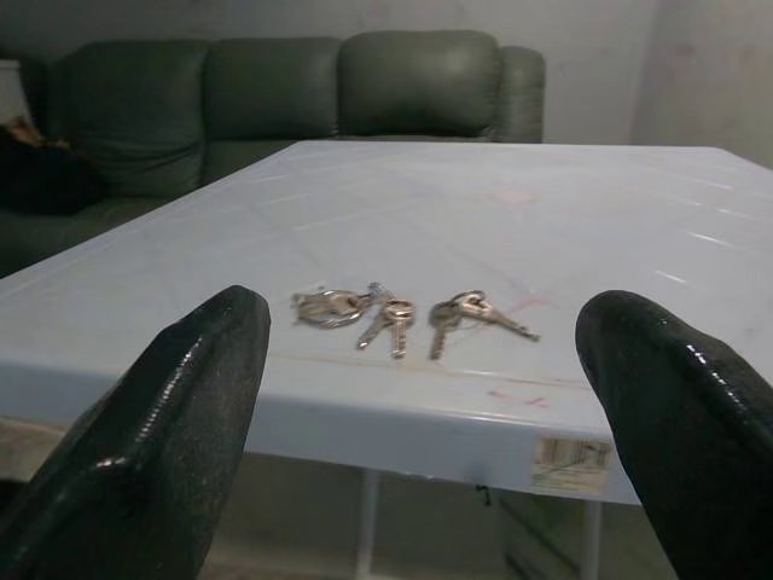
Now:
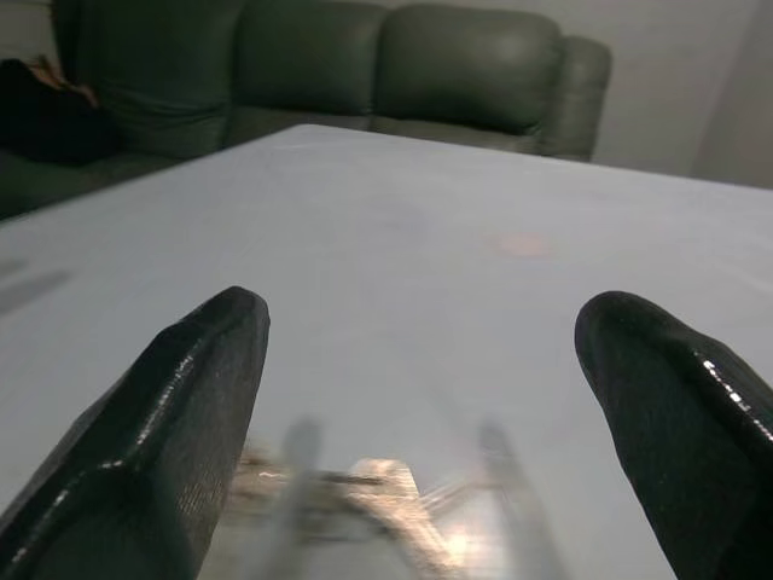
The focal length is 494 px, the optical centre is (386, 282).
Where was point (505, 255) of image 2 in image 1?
[500, 204]
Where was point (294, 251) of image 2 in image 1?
[346, 217]
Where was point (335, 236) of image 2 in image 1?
[370, 206]
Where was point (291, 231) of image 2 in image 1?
[336, 206]
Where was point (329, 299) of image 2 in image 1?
[387, 238]
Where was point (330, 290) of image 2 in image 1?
[386, 234]
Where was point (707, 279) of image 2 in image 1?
[649, 203]
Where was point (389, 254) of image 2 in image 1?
[416, 212]
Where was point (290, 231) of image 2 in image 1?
[335, 206]
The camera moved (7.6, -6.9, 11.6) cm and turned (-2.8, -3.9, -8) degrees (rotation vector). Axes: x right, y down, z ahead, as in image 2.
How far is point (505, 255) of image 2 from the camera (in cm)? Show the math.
Same point in image 1: (500, 204)
Lens distortion: small
With the camera's turn undone = (500, 204) rotated by (2.8, 3.9, 8) degrees = (549, 197)
Parallax in y = 197 - 255 = -58 px
Pixels from centre = 197 - 282 = -85 px
Depth = (focal length * move down - pixels from centre * move ahead) / parallax = (494 * (-6.9) - (-85) * 11.6) / (-58) = (-3408.6 - (-986)) / (-58) = -2422.6 / (-58) = 41.8 cm
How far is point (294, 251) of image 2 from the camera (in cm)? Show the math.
Same point in image 1: (346, 217)
Lens distortion: small
With the camera's turn undone = (346, 217) rotated by (2.8, 3.9, 8) degrees = (391, 190)
Parallax in x = 391 - 294 = 97 px
Pixels from centre = 391 - 386 = 5 px
Depth = (focal length * move right - pixels from centre * move ahead) / parallax = (494 * 7.6 - 5 * 11.6) / 97 = (3754.4 - 58) / 97 = 3696.4 / 97 = 38.1 cm
